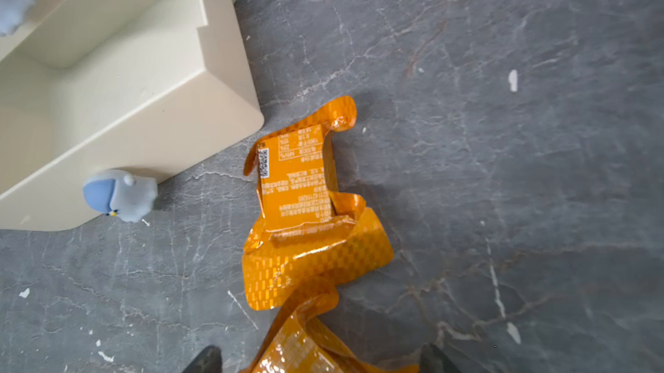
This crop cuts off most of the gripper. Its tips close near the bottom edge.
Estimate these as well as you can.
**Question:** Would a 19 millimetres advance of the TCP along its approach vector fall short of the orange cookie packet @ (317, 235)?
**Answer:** yes

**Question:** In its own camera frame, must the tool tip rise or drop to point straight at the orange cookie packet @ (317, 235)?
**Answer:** Needs to go up.

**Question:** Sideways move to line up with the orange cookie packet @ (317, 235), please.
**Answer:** Just about 3 millimetres to the left.

